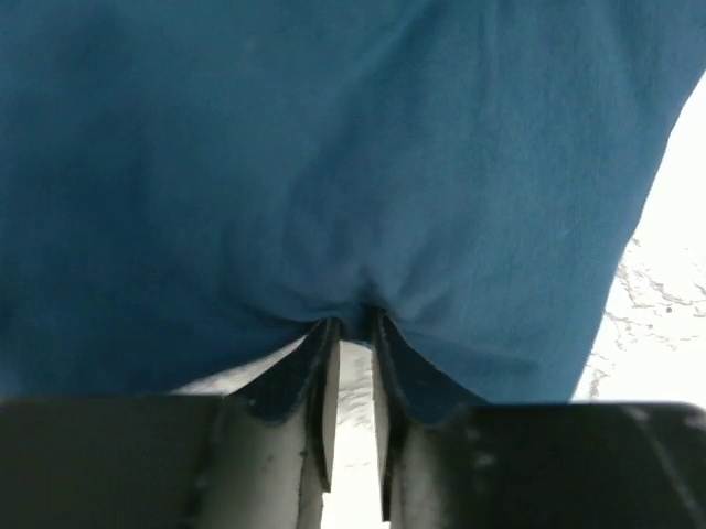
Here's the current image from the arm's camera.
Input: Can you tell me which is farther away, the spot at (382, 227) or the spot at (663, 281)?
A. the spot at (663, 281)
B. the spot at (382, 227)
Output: A. the spot at (663, 281)
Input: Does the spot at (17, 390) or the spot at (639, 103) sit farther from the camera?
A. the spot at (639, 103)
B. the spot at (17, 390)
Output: B. the spot at (17, 390)
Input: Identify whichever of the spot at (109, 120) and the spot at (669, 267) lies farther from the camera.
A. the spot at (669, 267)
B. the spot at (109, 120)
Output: A. the spot at (669, 267)
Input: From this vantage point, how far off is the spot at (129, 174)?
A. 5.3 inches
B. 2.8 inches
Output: A. 5.3 inches
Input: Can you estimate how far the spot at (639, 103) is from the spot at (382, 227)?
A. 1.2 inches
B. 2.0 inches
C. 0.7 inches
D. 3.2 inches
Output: D. 3.2 inches
